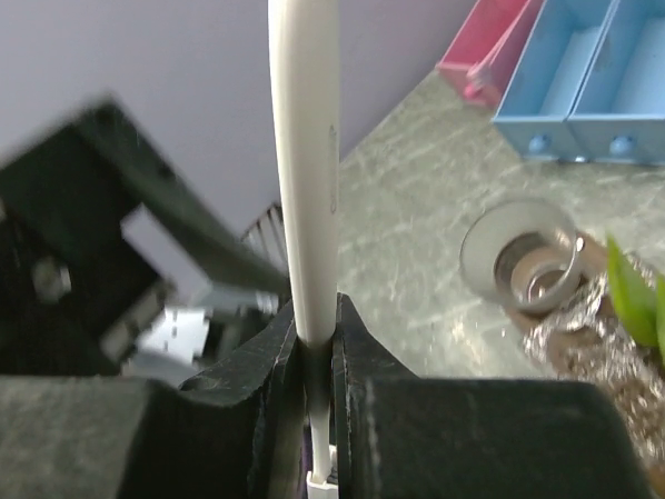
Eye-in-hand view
point (131, 38) vs point (324, 109) nearer	point (324, 109)
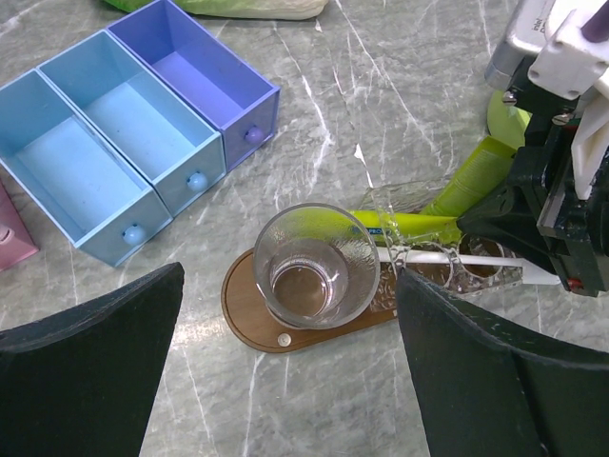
point (60, 344) vs point (101, 195) nearer	point (60, 344)
